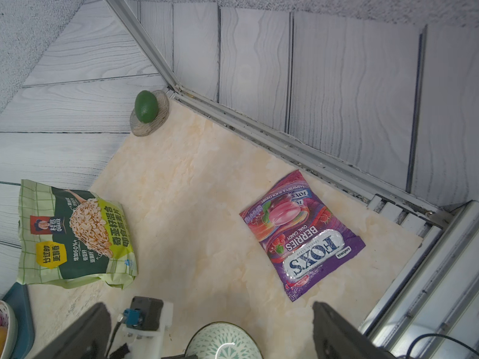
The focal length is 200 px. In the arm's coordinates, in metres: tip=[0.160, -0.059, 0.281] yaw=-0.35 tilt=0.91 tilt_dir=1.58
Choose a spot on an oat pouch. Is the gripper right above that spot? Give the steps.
Oat pouch: at (74, 230)
Where the gripper would land: (283, 284)
Offset right in the image ≈ -0.352 m
Offset up in the image ≈ 0.080 m
Image right, in the arm's axes = (cos(yaw), sin(yaw)) = (cos(-0.35), sin(-0.35)) = (0.939, -0.343)
Image up, in the arm's axes = (-sin(yaw), cos(yaw)) = (0.343, 0.939)
Move = offset right * image right + offset up * image up = -0.352 * (0.939, -0.343) + 0.080 * (0.343, 0.939) = (-0.303, 0.196) m
Target = tip + move = (0.160, -0.059) + (-0.303, 0.196) = (-0.143, 0.137) m
Length of the move = sqrt((-0.303)^2 + 0.196^2) = 0.361 m
Lined up (within 0.02 m)? 0.361 >= 0.02, so no
